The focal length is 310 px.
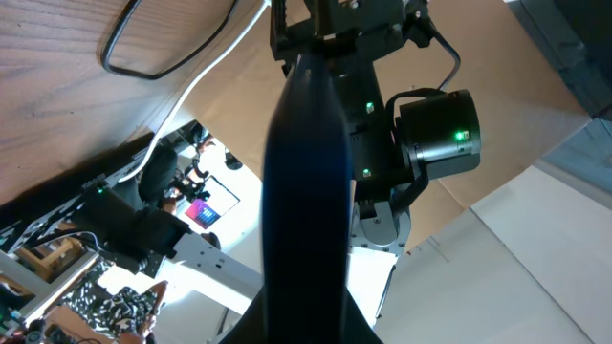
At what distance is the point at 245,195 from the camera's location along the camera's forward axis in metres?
3.247

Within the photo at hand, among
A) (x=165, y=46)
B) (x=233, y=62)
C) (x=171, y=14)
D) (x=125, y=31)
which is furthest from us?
(x=233, y=62)

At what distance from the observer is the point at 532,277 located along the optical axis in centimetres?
243.2

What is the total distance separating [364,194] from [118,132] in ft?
1.169

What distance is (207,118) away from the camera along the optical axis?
962mm

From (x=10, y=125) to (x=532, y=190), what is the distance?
3410mm

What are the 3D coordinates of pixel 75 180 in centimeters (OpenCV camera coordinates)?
(-30.4, 1.0, 40.1)

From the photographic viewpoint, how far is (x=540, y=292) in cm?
230.5

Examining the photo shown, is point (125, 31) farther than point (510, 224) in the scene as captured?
No

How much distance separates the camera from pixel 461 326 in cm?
277.6

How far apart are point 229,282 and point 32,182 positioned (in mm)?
252

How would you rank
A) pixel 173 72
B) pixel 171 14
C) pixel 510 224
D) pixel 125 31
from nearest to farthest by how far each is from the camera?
pixel 125 31 → pixel 171 14 → pixel 173 72 → pixel 510 224

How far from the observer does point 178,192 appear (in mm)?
2951

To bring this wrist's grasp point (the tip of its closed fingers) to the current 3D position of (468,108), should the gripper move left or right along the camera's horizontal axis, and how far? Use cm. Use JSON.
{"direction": "right", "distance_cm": 12.9}

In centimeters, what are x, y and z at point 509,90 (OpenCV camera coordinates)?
(56.2, -23.0, 86.2)

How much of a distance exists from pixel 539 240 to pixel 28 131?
10.373 ft

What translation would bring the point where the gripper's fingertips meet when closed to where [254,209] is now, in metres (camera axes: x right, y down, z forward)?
(-0.570, 0.364, 3.222)

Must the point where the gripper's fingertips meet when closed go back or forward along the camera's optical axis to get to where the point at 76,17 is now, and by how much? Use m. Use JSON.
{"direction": "forward", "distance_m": 0.091}

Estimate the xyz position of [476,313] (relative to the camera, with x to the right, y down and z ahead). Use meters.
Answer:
(1.481, 1.246, 2.709)

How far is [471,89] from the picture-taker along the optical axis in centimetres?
87.2

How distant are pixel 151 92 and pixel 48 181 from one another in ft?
0.525

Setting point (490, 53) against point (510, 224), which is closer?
point (490, 53)

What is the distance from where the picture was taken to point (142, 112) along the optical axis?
1.482 feet

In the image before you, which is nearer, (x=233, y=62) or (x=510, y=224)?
(x=233, y=62)

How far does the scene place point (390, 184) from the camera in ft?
0.927

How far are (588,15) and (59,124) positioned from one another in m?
1.075

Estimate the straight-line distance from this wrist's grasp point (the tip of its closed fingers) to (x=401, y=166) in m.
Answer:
0.210
